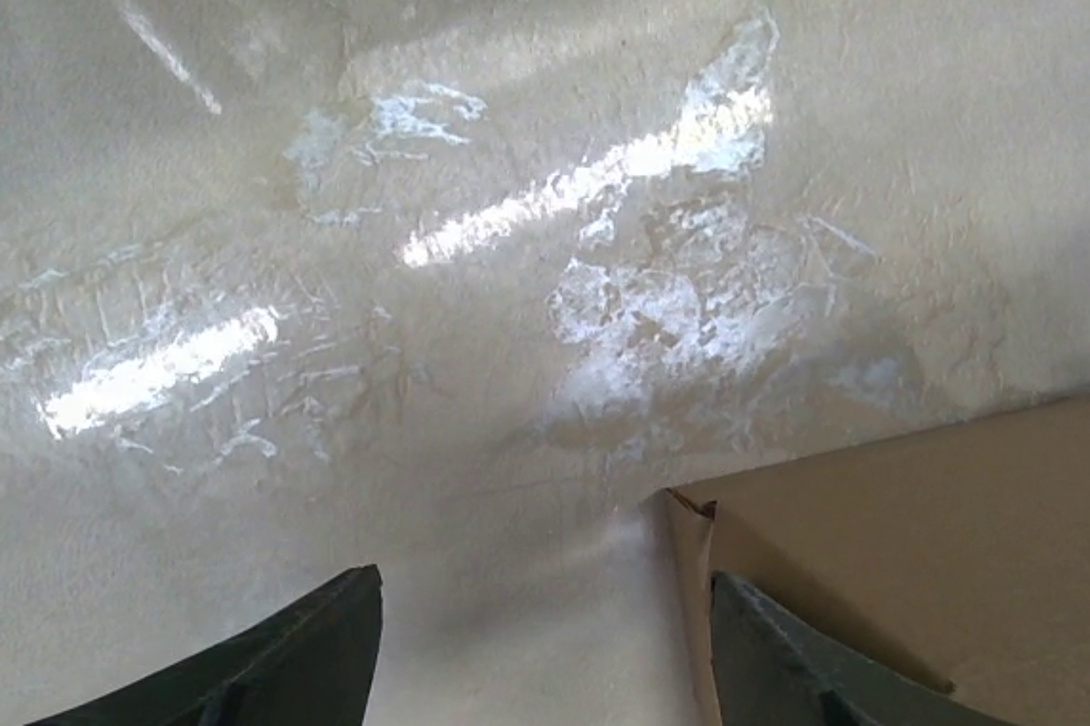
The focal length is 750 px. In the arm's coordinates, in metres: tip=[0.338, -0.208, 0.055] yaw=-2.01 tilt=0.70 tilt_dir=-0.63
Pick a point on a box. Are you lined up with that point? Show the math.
Box: at (993, 557)
Spot straight below the gripper: (522, 532)
Gap right in the picture ≈ 0.083 m
Gap up in the picture ≈ 0.009 m (measured in the arm's xy plane; from this camera angle, the point appears below the landing spot)
Picture right, in the arm's axes = (cos(yaw), sin(yaw)) = (cos(-2.01), sin(-2.01)) = (-0.425, -0.905)
Picture up, in the arm's axes = (-sin(yaw), cos(yaw)) = (0.905, -0.425)
Move = gap right × picture right + gap up × picture up = 0.083 × (-0.425, -0.905) + 0.009 × (0.905, -0.425) = (-0.027, -0.079) m
Target = tip + move = (0.338, -0.208) + (-0.027, -0.079) = (0.311, -0.287) m
Distance to move = √((-0.027)² + (-0.079)²) = 0.083 m
Lined up (within 0.02 m)? 0.083 ≥ 0.02, so no
